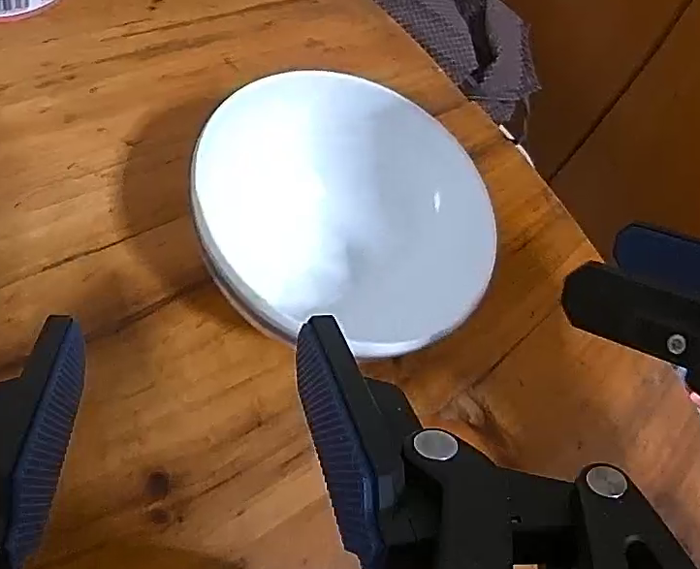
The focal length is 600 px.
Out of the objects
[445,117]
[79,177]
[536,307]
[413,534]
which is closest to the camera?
[413,534]

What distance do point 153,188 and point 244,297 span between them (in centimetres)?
9.8

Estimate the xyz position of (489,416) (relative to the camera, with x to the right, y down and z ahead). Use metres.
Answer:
(0.063, 0.058, 0.253)

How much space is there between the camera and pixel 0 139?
0.222 metres

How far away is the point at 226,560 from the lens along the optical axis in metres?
0.189

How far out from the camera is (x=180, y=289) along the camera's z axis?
226 mm

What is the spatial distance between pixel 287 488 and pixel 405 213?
4.52 inches

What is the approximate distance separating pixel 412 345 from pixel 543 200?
0.594 feet

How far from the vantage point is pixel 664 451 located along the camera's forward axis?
0.928ft

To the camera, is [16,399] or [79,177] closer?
[16,399]

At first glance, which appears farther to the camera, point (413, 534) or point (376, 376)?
point (376, 376)

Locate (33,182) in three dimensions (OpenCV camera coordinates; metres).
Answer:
(-0.131, -0.040, 0.220)

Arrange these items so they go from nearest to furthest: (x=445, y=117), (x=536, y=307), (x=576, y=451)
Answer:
(x=576, y=451) → (x=536, y=307) → (x=445, y=117)

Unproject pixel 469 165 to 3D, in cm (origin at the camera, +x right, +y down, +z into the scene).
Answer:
(4.8, -4.4, 22.7)

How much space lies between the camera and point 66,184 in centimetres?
22.6

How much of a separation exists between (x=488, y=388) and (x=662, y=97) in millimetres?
765

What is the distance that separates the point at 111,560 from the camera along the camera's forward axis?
17.4 centimetres

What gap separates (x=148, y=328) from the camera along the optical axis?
0.704 feet

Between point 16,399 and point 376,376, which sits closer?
point 16,399

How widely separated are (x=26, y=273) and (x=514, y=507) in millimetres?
196

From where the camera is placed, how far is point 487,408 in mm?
254

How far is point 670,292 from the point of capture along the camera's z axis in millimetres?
143

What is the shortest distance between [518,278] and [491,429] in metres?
0.080
